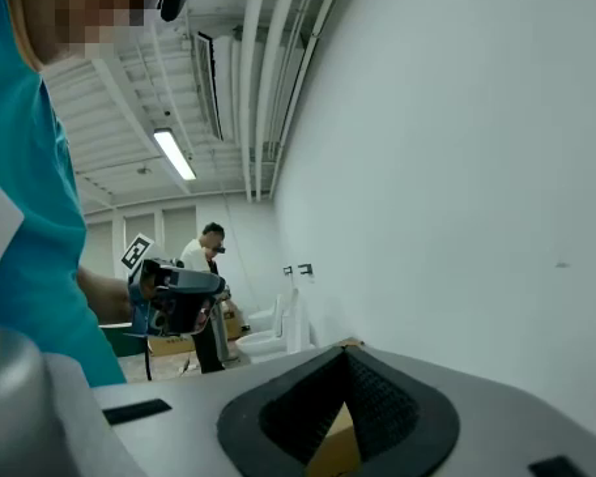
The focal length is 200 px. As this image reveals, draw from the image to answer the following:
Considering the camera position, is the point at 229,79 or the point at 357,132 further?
the point at 229,79

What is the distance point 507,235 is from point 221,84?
83.08 inches

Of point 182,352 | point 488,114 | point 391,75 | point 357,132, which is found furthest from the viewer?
point 182,352

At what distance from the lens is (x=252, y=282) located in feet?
12.43

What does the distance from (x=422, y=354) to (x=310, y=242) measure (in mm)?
1327

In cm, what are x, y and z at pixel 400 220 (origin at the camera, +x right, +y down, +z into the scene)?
(34.3, -6.6, 60.3)

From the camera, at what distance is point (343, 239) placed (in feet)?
3.52

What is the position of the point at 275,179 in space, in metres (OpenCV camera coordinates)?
(-0.395, -0.973, 3.274)

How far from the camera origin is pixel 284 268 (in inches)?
122.01

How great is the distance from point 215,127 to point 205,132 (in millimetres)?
475

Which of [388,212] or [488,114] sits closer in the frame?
[488,114]

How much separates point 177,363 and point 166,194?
2.99 meters

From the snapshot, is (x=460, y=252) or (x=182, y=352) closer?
(x=460, y=252)

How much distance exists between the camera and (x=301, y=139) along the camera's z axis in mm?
1746

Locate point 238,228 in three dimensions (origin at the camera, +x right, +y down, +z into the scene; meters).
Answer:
(-1.195, -0.211, 4.006)

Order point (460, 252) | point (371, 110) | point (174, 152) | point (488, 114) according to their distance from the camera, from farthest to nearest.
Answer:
point (174, 152) > point (371, 110) > point (460, 252) > point (488, 114)

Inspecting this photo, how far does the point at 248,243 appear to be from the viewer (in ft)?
12.96

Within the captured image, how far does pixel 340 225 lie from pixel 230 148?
2.56 metres

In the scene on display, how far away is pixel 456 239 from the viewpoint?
0.39 meters

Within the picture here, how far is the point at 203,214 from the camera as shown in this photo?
3.99 metres

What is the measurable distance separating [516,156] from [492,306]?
0.34m

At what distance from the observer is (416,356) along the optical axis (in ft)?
1.79

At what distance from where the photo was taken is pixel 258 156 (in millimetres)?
2493
